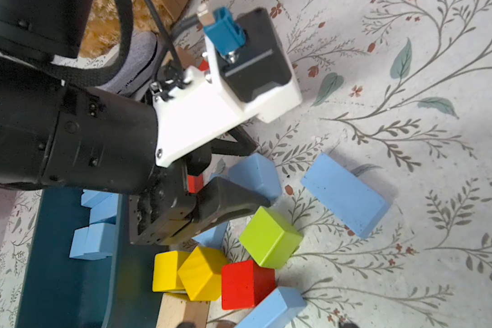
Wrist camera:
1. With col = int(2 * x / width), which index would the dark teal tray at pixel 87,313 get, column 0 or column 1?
column 0
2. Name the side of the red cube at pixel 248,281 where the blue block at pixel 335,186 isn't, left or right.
left
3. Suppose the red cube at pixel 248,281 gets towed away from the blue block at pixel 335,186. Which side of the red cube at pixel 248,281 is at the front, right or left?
left
